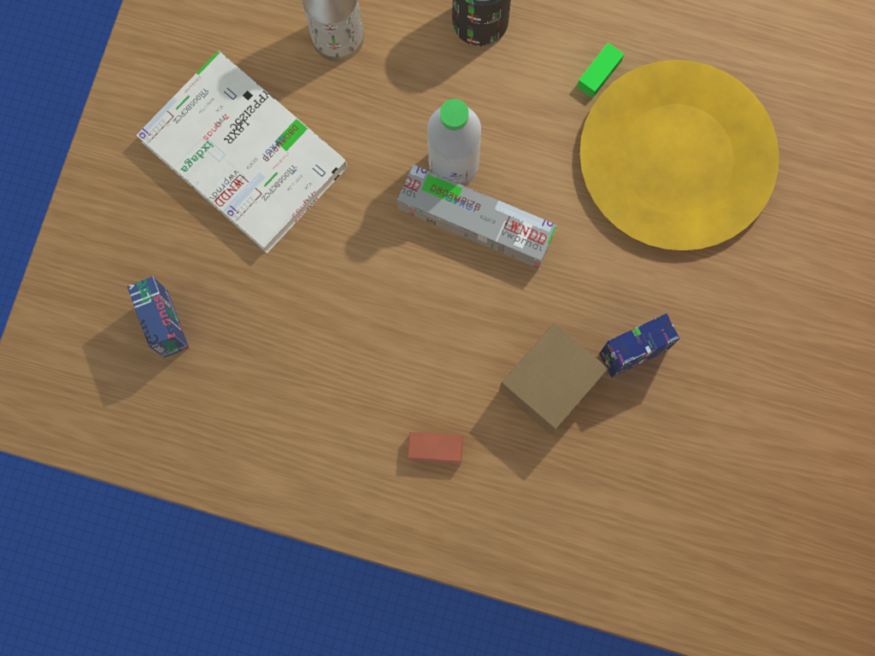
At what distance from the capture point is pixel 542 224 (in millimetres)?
1464

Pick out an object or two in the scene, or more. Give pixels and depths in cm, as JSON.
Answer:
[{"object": "block", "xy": [435, 448], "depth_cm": 143.5}, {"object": "box", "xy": [157, 317], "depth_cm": 140.9}]

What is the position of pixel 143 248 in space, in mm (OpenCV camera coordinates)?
(-340, -92, 1505)

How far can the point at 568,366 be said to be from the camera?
1.409 m

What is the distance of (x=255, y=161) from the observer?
1495 millimetres

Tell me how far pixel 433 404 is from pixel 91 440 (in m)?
0.387

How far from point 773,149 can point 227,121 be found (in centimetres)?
63.0

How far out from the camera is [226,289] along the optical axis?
4.904 feet

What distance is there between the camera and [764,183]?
1.495 meters

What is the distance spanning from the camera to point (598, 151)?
1.507 metres

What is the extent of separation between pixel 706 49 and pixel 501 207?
323mm

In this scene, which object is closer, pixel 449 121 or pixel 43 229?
pixel 449 121

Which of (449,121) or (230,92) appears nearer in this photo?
(449,121)

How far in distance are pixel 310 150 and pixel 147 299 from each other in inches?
10.05

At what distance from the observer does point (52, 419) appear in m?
1.469

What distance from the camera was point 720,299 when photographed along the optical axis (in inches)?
58.55

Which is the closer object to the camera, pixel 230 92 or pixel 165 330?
pixel 165 330

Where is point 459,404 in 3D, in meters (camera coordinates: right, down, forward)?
(0.025, 0.086, 1.468)
